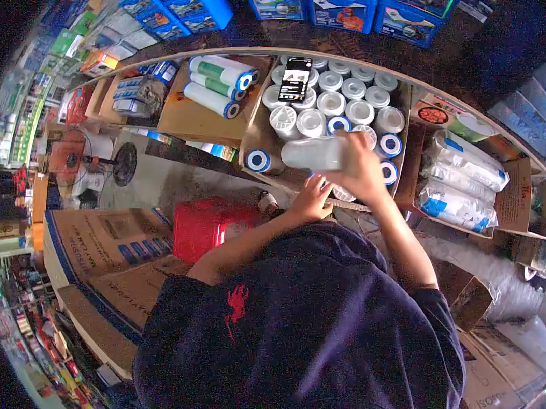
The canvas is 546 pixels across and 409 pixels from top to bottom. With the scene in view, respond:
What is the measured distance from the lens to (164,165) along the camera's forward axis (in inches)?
59.08

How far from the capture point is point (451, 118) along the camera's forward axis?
35.4 cm

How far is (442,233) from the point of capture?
113.3 centimetres

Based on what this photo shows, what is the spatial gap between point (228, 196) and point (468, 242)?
1.898 m

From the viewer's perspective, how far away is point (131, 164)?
162.5 cm

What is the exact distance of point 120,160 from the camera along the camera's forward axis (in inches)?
65.73

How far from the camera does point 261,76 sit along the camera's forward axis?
0.544 meters

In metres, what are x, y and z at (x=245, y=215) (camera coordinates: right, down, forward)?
(-0.161, 0.062, 1.229)

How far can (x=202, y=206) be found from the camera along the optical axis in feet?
4.490

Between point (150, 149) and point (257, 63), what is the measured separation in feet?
4.582

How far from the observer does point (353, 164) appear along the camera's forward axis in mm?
291

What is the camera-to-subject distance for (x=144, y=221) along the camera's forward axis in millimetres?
1233

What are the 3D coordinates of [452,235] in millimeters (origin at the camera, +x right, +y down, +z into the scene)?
(1305, 218, 1112)

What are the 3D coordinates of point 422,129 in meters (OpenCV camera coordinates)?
(0.392, -0.208, 0.432)
